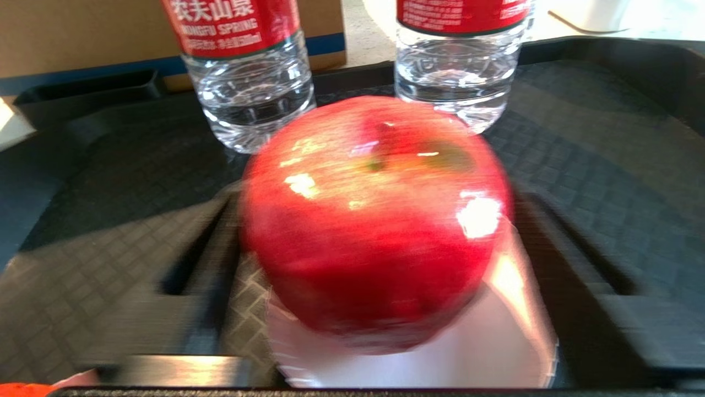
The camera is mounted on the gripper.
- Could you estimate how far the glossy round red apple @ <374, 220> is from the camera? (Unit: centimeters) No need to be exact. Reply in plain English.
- The glossy round red apple @ <374, 220> sits about 8 cm away.
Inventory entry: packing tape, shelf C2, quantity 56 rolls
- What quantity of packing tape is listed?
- 56 rolls
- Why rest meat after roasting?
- Resting lets the juices settle so the meat stays moist when sliced.
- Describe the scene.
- A shiny red apple is in the foreground between the dark jaws of a gripper, with something white beneath it. Behind it is a black textured tray, and two clear bottles with red labels stand at the back. A brown cardboard surface with a blue stripe is at the upper left.
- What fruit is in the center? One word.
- Apple
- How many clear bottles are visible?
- Two bottles
